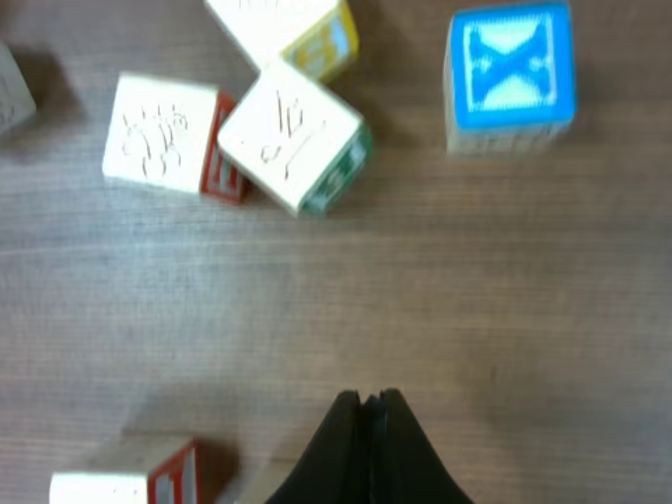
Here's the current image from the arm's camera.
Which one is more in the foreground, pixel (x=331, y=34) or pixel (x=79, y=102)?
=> pixel (x=331, y=34)
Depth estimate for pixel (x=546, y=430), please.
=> roughly 13.7 centimeters
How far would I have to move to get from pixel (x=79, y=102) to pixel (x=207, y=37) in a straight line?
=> roughly 5.4 centimeters
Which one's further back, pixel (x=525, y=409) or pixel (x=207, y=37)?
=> pixel (x=207, y=37)
